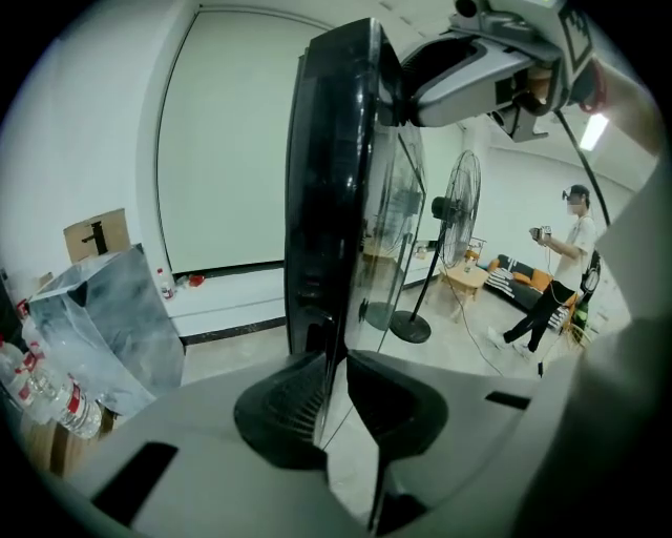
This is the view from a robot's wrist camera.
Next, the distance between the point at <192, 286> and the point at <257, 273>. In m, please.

~0.510 m

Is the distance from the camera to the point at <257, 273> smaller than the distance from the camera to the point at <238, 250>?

Nope

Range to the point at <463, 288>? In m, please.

~1.350 m

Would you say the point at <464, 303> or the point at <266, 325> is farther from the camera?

The point at <464, 303>

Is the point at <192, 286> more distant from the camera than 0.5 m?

Yep

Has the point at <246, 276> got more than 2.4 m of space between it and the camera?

Nope

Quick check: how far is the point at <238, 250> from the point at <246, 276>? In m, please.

~0.227 m

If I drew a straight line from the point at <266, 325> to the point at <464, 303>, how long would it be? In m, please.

~1.981 m

